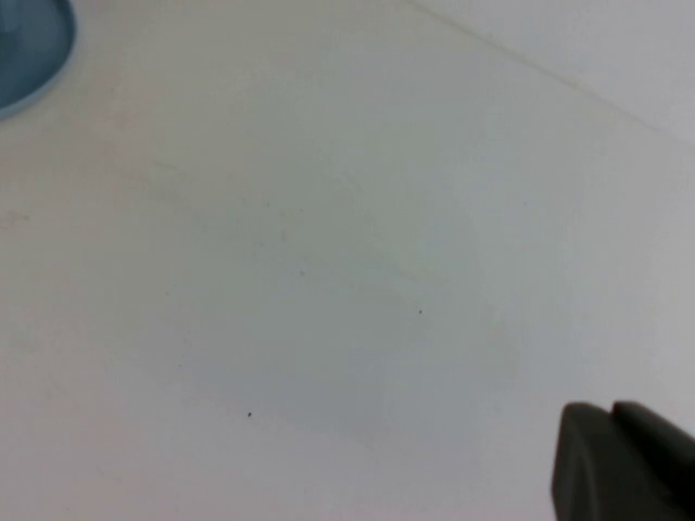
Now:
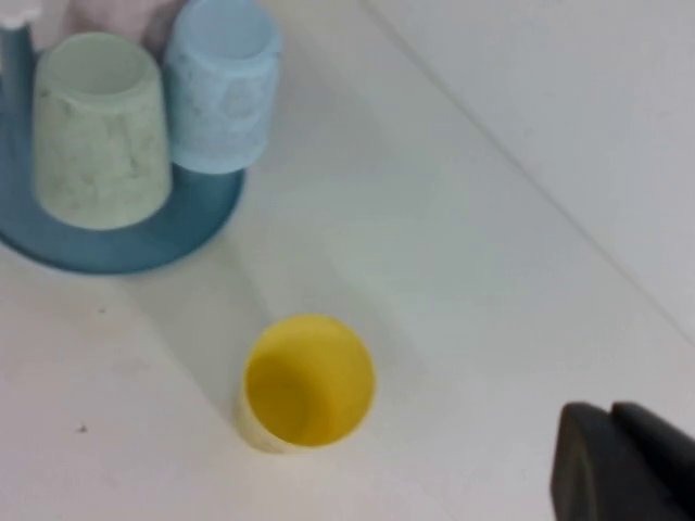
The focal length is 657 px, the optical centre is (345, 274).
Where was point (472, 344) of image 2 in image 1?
[391, 138]
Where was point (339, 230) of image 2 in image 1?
[206, 58]
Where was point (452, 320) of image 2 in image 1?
[361, 120]
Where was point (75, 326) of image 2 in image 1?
out of view
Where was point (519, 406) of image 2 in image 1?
[460, 183]
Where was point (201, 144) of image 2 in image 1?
out of view
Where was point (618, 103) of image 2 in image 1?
out of view
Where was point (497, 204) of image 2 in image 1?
[365, 14]
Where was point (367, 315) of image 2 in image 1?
[269, 130]
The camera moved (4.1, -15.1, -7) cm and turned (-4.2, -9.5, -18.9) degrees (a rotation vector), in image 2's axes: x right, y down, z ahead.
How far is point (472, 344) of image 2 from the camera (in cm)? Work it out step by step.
Same point in image 1: (391, 138)
Lens distortion: small
Corrected for the turn = (391, 138) rotated by (4.2, 9.5, 18.9) degrees = (555, 124)
Disparity in y = 124 - 344 = -220 px
Pixels from centre = 124 - 274 = -150 px
Depth = (focal length × move down - pixels from centre × move ahead) / disparity = (657 × (-15.1) - (-150) × (-7)) / (-220) = (-9920.7 - 1050) / (-220) = -10970.7 / (-220) = 49.9 cm
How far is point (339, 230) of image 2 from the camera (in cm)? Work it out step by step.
Same point in image 1: (206, 58)
Lens distortion: small
Corrected for the turn = (206, 58) rotated by (4.2, 9.5, 18.9) degrees = (399, -9)
Disparity in y = -9 - 230 = -239 px
Pixels from centre = -9 - 274 = -283 px
Depth = (focal length × move down - pixels from centre × move ahead) / disparity = (657 × (-15.1) - (-283) × (-7)) / (-239) = (-9920.7 - 1981) / (-239) = -11901.7 / (-239) = 49.8 cm
